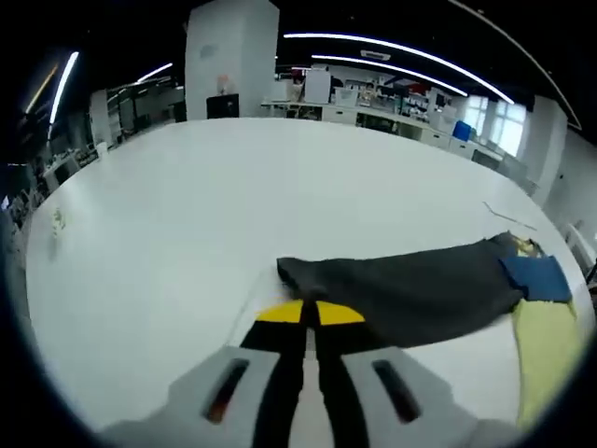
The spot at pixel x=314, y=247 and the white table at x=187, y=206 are 20.1 cm apart.
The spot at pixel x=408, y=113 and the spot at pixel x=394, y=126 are 330.9 cm apart.
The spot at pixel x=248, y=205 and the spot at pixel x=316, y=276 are 14.9 cm apart.
